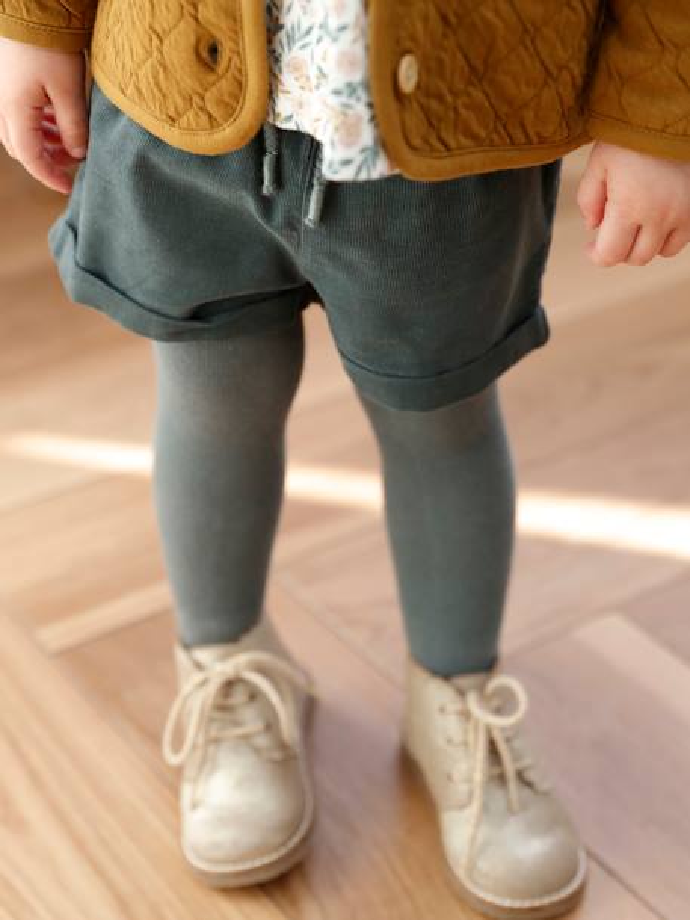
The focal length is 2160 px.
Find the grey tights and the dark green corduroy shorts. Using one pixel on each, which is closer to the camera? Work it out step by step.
Grey tights: pixel (249, 488), depth ≈ 111.8 cm
Dark green corduroy shorts: pixel (275, 260), depth ≈ 99.4 cm
Depths: 99.4 < 111.8
Answer: dark green corduroy shorts
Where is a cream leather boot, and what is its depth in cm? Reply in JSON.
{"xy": [240, 759], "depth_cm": 113.2}
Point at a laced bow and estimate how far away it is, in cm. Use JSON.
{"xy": [497, 736], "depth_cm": 111.4}
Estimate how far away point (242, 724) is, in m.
1.146
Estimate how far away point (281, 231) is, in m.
0.960
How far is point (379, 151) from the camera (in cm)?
90.3
